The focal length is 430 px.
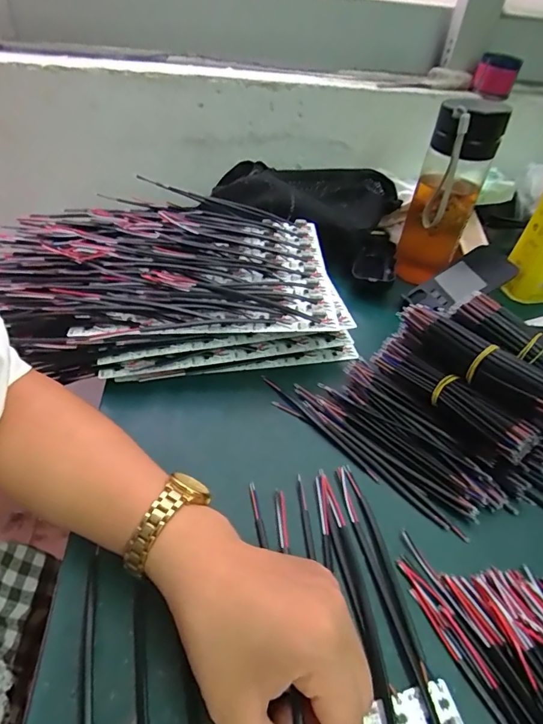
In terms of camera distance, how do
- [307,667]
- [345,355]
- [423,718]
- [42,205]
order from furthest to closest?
[42,205], [345,355], [423,718], [307,667]

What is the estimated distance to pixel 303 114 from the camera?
569 mm

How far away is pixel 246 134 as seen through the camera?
0.583 metres

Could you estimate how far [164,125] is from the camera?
0.635 meters

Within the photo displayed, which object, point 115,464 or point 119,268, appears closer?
point 115,464

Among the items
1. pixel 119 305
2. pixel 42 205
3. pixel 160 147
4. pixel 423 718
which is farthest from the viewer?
pixel 160 147

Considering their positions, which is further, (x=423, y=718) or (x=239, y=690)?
(x=423, y=718)

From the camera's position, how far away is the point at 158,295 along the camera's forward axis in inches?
15.03

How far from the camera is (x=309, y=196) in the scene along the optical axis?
0.553 meters

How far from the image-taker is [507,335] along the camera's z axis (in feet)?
1.226

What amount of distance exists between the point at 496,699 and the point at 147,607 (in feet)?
0.652

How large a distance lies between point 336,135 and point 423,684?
1.967ft

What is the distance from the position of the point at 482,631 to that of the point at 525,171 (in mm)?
589

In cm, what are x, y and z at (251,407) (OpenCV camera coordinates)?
(-1.8, 4.0, 38.1)

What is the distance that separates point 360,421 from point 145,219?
317mm

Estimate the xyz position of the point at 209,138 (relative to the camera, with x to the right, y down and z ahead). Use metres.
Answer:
(-0.084, -0.305, 0.582)

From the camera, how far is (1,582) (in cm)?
31.1

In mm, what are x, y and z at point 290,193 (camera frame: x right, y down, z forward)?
(24, -217, 548)

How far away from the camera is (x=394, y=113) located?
1.896ft

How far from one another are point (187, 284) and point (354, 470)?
0.218m

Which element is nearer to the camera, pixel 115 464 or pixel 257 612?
pixel 257 612

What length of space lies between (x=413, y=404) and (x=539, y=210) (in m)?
0.297

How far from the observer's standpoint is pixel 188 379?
0.400 metres
